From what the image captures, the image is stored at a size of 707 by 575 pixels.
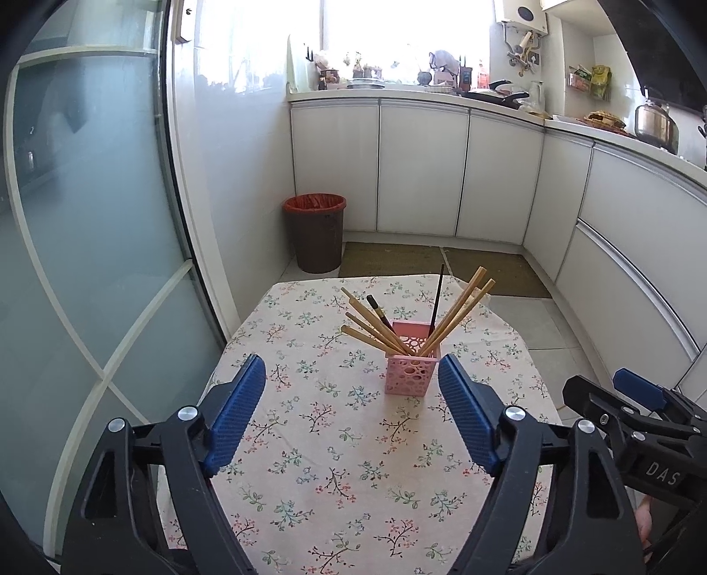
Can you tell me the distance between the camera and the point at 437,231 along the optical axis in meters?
1.32

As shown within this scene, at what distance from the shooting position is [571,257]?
83.7 cm

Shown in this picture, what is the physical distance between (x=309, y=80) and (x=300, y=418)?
155.5 cm

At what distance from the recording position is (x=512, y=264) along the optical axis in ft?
4.14

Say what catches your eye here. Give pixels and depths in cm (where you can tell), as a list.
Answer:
- pink perforated holder [408,367]: 37.7 cm
- glass door [88,221]
- floral tablecloth [309,442]: 35.0 cm
- red liner [318,201]: 121.3 cm

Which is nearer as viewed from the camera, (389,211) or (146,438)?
(146,438)

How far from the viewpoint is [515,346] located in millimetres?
487

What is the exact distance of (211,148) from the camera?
1.818ft

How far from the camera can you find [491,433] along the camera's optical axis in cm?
6.5

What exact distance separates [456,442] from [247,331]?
449 mm

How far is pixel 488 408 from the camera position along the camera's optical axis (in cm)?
7.5

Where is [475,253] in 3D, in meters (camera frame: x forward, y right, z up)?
(1.346, 0.651, 0.191)

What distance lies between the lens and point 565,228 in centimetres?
87.1

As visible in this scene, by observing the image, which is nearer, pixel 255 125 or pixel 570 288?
pixel 255 125

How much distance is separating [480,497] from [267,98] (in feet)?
4.04

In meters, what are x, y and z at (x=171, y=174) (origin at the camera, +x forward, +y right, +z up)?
(0.325, -0.281, 0.178)

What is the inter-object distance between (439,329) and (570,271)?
2.957ft

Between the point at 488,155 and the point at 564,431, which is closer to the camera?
the point at 564,431
